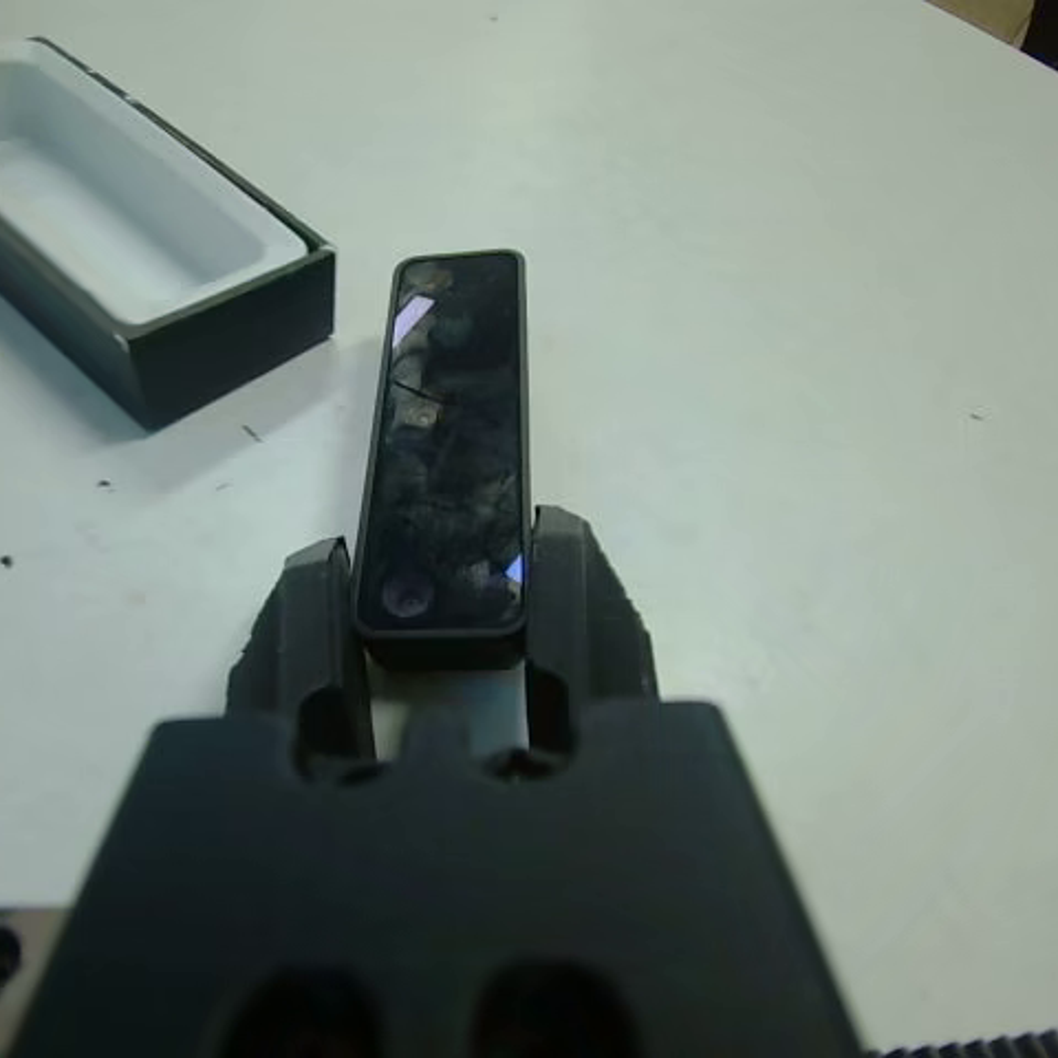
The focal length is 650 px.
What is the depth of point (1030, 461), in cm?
16.8
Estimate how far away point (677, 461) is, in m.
0.14
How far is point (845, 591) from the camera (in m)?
0.13
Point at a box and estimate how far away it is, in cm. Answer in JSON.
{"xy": [87, 210], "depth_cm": 14.8}
